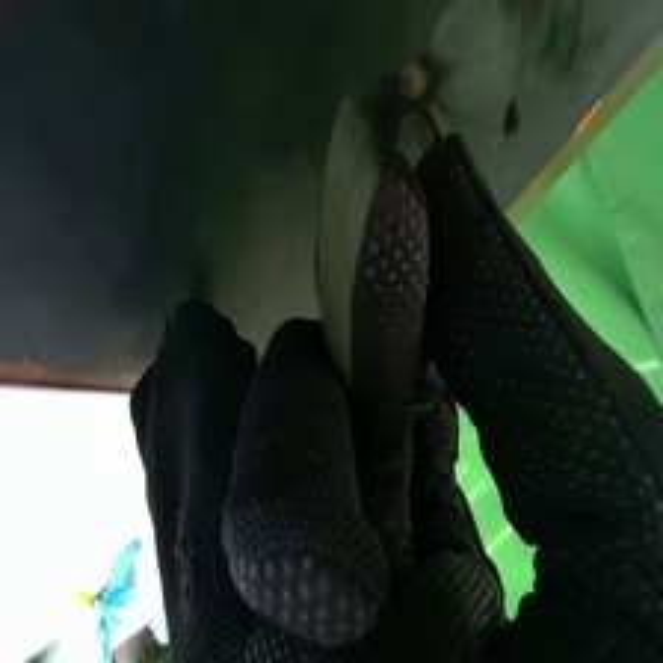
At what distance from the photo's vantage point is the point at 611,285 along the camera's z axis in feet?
3.351

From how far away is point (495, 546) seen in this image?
3.536ft

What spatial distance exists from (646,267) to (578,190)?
0.224 metres

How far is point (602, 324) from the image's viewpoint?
101.6 cm

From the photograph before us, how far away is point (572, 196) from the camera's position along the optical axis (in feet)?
3.511

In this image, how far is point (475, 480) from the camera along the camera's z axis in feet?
3.632

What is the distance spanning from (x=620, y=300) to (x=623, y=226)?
13.3 centimetres

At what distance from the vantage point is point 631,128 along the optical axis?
1035 mm

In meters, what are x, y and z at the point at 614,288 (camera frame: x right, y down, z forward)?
(0.860, -0.071, 1.020)

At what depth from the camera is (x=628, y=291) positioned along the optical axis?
1014mm

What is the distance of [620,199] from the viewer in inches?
40.70

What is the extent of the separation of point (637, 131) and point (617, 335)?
0.368m

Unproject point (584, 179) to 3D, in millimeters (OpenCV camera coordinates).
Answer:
(808, -274, 1071)
